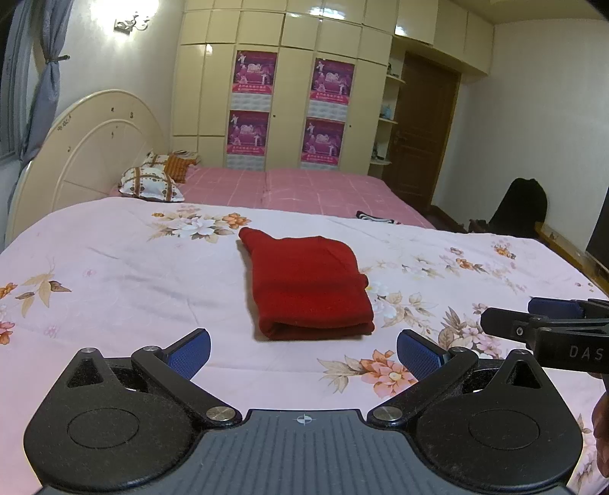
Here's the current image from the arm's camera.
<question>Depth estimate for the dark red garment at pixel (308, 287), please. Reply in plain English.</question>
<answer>17.2 inches or so.</answer>
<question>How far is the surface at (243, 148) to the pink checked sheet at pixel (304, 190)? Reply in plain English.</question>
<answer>Around 53.2 inches, point to point.</answer>
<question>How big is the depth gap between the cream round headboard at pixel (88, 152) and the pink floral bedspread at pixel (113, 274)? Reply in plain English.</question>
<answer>Around 27.0 inches deeper.</answer>
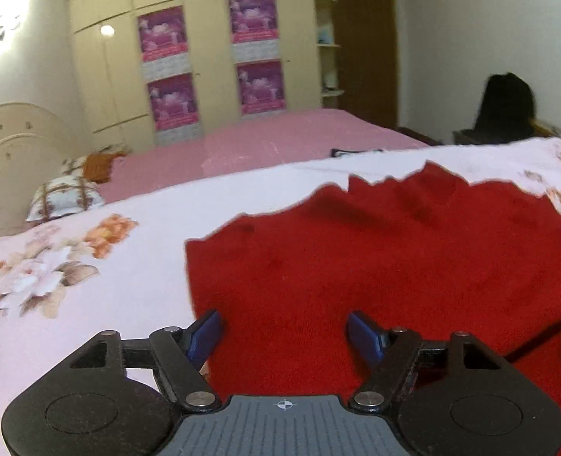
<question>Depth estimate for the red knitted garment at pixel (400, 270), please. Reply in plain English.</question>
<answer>6.6 inches or so.</answer>
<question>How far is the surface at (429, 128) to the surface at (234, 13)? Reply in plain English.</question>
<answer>Around 95.6 inches, point to point.</answer>
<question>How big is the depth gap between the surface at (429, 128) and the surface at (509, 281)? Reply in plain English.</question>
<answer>Around 110.1 inches deeper.</answer>
